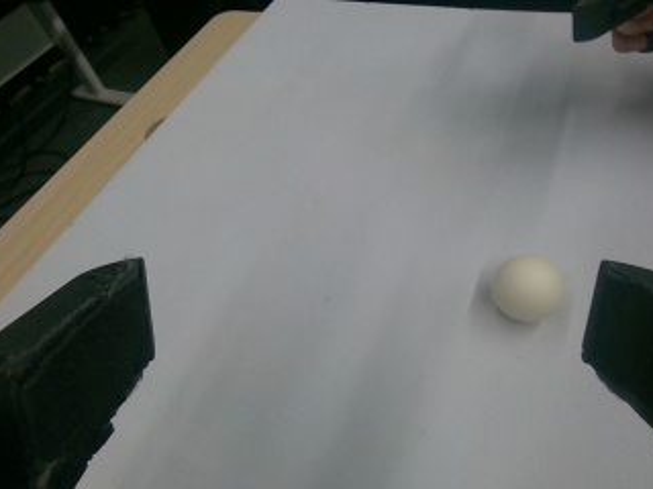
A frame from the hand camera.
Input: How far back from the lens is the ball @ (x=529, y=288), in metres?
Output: roughly 0.25 meters
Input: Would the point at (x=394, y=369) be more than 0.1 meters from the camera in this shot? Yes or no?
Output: yes
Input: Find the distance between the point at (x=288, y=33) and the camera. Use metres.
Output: roughly 0.54 meters
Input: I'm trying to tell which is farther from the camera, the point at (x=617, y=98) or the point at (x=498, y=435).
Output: the point at (x=617, y=98)
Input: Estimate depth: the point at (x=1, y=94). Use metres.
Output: roughly 1.85 meters
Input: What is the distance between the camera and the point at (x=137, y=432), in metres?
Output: roughly 0.28 meters
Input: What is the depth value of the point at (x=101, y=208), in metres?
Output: roughly 0.41 meters
